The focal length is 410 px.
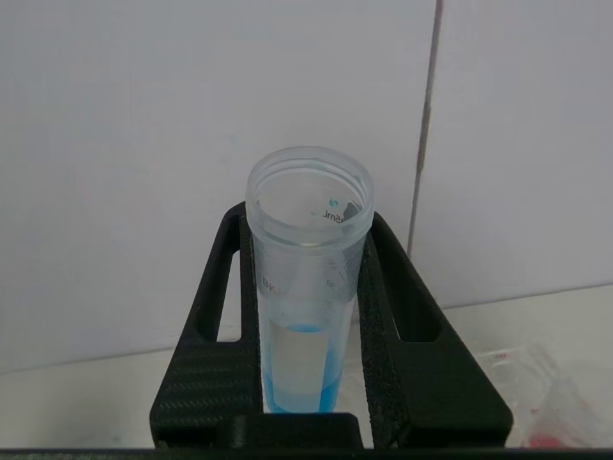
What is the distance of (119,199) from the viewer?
0.267 meters

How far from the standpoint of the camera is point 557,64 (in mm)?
266

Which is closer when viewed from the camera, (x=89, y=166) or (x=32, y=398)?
(x=89, y=166)

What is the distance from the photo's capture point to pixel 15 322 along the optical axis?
317 millimetres

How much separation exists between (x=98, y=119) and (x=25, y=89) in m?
0.041

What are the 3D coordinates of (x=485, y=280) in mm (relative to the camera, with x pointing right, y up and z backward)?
(156, -44, -376)

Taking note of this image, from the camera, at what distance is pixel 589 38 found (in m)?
0.260

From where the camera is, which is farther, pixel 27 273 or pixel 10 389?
pixel 10 389

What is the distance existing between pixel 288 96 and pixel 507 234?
0.216 meters

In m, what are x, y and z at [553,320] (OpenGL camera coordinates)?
(0.217, -0.080, -0.384)

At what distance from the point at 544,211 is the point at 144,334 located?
343 millimetres

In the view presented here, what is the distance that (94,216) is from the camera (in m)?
0.272

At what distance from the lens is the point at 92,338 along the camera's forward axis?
1.120ft

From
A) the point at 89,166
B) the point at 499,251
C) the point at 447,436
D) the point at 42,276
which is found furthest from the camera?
the point at 499,251

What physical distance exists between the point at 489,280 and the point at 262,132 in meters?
0.246

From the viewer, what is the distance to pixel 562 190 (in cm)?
32.8

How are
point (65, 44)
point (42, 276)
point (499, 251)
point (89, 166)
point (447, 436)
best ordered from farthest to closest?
point (499, 251) > point (42, 276) > point (89, 166) > point (65, 44) > point (447, 436)

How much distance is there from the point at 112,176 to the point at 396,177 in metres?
0.192

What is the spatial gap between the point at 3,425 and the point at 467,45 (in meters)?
0.440

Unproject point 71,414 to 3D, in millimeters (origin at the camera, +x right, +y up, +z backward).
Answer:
(-194, -152, -322)

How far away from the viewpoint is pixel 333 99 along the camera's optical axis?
9.93 inches

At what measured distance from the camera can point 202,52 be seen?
0.735 feet

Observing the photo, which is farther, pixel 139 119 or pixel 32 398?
pixel 32 398
